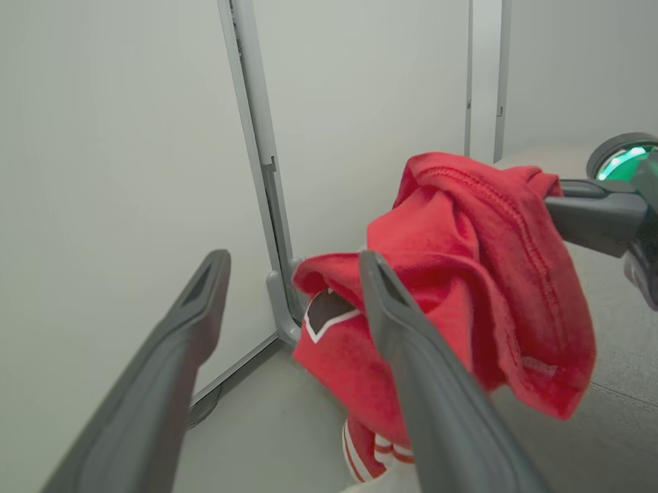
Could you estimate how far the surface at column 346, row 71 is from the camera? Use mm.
It's roughly 835 mm from the lens.
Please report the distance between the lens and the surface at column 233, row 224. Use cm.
Approximately 68.5 cm.
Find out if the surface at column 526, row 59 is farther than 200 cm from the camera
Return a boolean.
False
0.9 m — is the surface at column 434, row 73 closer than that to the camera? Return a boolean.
False
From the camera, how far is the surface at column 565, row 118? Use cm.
The camera is 113.4 cm from the surface at column 565, row 118.
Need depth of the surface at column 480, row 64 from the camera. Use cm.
Roughly 125.0 cm from the viewpoint.
